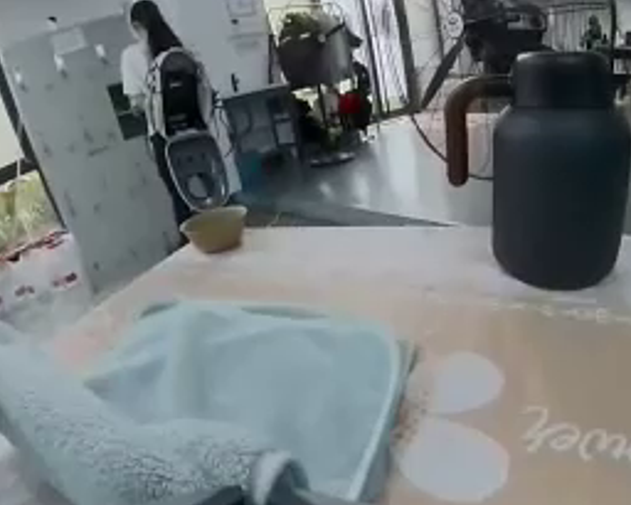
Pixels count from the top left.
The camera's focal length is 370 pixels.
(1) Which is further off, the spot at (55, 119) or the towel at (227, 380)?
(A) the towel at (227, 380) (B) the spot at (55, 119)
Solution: B
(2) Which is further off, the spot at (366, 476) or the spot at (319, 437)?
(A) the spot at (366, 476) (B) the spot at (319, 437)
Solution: B
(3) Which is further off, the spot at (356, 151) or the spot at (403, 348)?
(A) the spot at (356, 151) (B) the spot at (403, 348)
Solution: A
